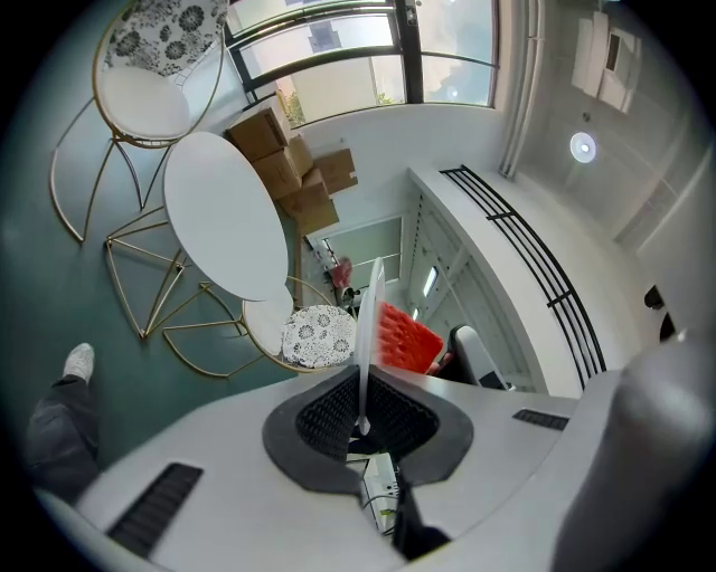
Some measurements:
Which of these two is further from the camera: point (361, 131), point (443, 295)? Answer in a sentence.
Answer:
Point (443, 295) is deeper.
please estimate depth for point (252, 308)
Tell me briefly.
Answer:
Depth: 0.60 m.
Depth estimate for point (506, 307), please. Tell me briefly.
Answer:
About 1.48 m from the camera.
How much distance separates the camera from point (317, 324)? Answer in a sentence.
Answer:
Point (317, 324) sits about 0.87 m away.
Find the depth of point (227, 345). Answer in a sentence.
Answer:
The camera is 0.82 m from point (227, 345).
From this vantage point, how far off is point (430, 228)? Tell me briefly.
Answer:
Around 3.37 m.
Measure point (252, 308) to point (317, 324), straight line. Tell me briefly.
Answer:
Best guess: 0.36 m.
